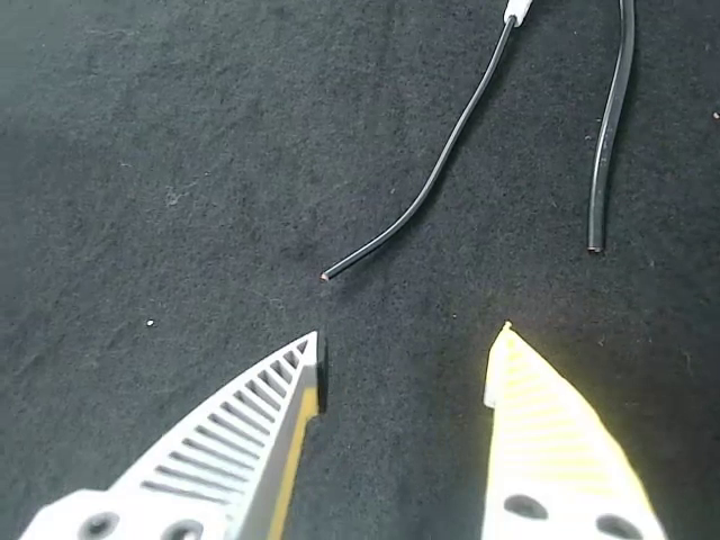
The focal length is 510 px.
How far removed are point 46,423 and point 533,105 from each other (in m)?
0.215

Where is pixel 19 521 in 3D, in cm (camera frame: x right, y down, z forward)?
(-11.3, 8.9, 17.6)

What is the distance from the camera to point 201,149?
0.216 metres

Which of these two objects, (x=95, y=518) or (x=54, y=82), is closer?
(x=95, y=518)

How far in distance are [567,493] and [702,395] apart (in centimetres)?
10.1

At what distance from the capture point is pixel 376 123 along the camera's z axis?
20.4 cm

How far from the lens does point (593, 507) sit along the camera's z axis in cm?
7.4

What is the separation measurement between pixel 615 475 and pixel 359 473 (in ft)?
0.311

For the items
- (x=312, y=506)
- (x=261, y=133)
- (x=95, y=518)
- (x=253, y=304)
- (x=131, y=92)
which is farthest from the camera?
(x=131, y=92)

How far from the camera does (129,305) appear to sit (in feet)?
0.646

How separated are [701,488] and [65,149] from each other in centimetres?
26.8

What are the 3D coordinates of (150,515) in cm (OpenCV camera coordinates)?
(-2.8, 3.6, 7.4)

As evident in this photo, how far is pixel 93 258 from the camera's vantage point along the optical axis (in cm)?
20.7

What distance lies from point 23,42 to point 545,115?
0.256 m

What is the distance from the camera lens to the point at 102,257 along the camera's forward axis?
20.7 centimetres

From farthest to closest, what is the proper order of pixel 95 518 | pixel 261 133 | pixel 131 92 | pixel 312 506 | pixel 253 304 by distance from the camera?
pixel 131 92 → pixel 261 133 → pixel 253 304 → pixel 312 506 → pixel 95 518

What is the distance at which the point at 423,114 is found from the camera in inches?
7.94

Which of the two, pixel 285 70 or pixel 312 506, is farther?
pixel 285 70

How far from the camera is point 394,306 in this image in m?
0.177

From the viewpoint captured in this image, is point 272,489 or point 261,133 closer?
point 272,489

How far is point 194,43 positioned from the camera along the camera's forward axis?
9.38 inches

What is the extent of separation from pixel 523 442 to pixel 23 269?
206 millimetres

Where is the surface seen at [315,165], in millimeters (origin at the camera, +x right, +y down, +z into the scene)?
(-13, -39, 203)
